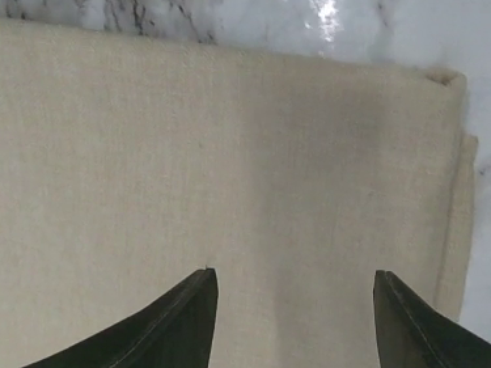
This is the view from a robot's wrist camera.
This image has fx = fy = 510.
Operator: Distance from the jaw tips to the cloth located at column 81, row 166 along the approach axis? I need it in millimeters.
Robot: 71 millimeters
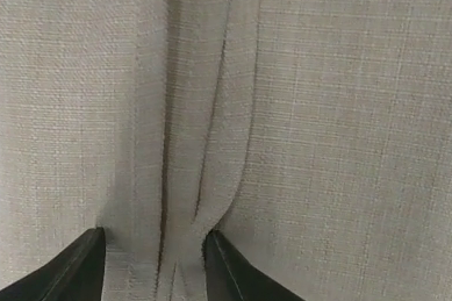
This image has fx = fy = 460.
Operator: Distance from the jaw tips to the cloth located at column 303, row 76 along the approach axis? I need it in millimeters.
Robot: 33 millimeters
